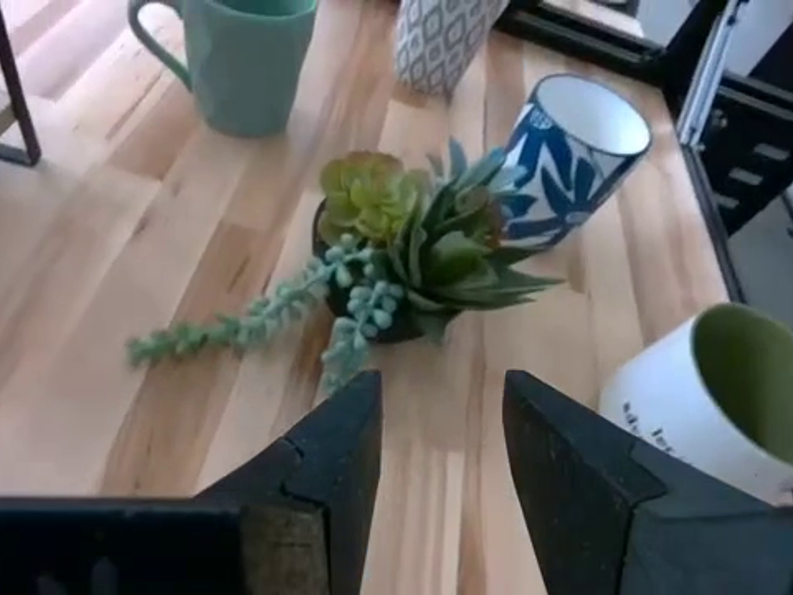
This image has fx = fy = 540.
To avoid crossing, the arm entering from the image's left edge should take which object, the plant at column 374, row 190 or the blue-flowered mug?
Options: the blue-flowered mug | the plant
the plant
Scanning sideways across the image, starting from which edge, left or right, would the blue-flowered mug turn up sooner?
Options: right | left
right
